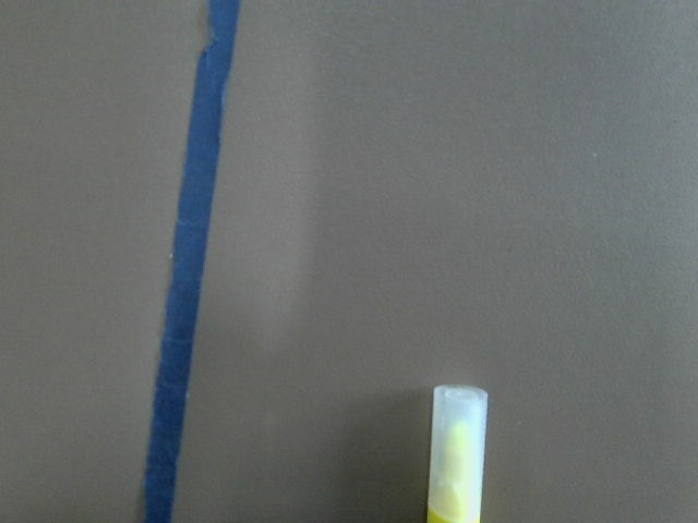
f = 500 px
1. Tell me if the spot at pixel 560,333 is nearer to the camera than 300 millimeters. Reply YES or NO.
YES.
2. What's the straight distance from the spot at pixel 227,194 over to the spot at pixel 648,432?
151 millimeters.
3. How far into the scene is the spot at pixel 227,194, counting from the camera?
154 millimeters.
